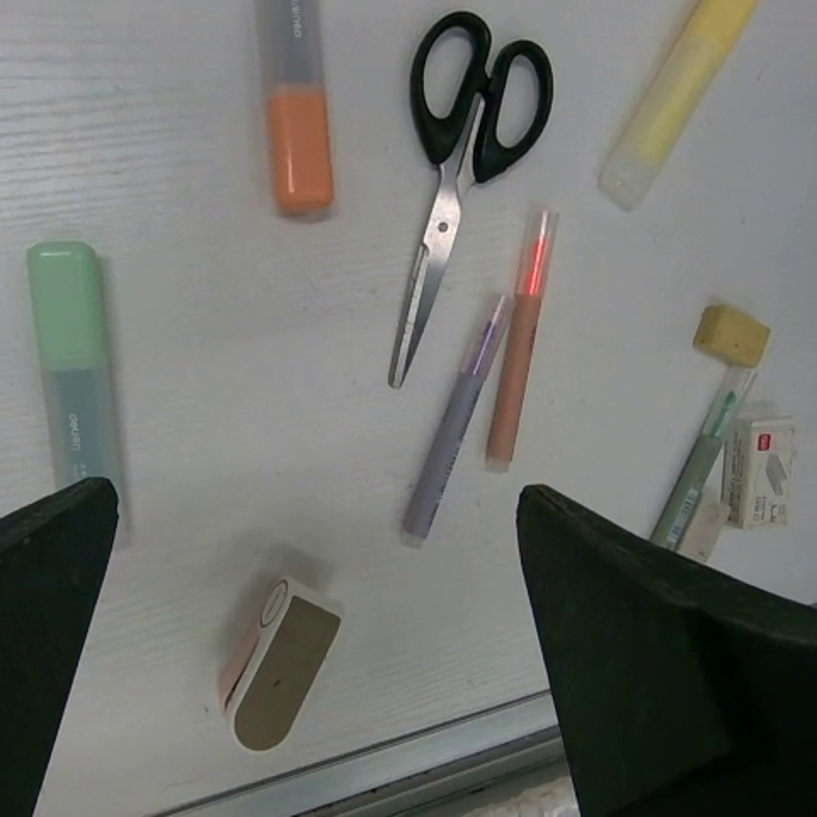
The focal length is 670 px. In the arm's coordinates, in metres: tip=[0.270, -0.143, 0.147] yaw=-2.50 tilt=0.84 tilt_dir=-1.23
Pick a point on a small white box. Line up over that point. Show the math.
Small white box: pixel (758, 467)
Where the gripper would land: (225, 432)
Offset right in the image ≈ 0.268 m
Offset up in the image ≈ -0.024 m
Image right, in the arm's axes = (cos(yaw), sin(yaw)) = (cos(-2.50), sin(-2.50)) = (-0.801, -0.598)
Image up, in the arm's axes = (-sin(yaw), cos(yaw)) = (0.598, -0.801)
Move = offset right * image right + offset up * image up = 0.268 * (-0.801, -0.598) + (-0.024) * (0.598, -0.801) = (-0.229, -0.141) m
Target = tip + move = (0.270, -0.143) + (-0.229, -0.141) = (0.041, -0.284) m
Length of the move = sqrt((-0.229)^2 + (-0.141)^2) = 0.269 m
Lined up before the move (within 0.02 m)? 0.269 >= 0.02, so no
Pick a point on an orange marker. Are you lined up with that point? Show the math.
Orange marker: pixel (293, 75)
Where the gripper would land: (225, 432)
Offset right in the image ≈ 0.024 m
Offset up in the image ≈ 0.137 m
Image right, in the arm's axes = (cos(yaw), sin(yaw)) = (cos(-2.50), sin(-2.50)) = (-0.801, -0.598)
Image up, in the arm's axes = (-sin(yaw), cos(yaw)) = (0.598, -0.801)
Move = offset right * image right + offset up * image up = 0.024 * (-0.801, -0.598) + 0.137 * (0.598, -0.801) = (0.063, -0.124) m
Target = tip + move = (0.270, -0.143) + (0.063, -0.124) = (0.333, -0.267) m
Length of the move = sqrt(0.063^2 + (-0.124)^2) = 0.139 m
Lined up (within 0.02 m)? 0.139 >= 0.02, so no
